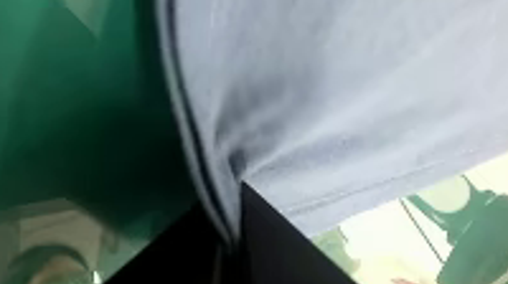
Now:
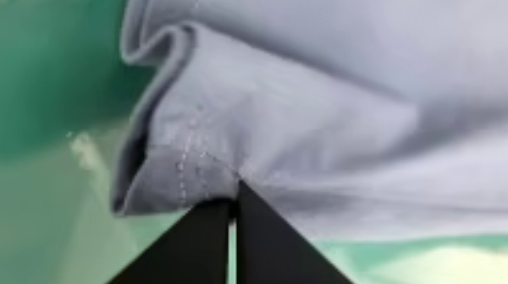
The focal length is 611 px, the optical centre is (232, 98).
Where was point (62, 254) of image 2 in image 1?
out of view
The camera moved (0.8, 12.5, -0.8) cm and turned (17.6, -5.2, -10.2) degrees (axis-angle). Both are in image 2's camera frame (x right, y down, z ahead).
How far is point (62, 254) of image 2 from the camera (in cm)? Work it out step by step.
In image 1: out of view, so can't triangulate
Depth ≈ 19.9 cm
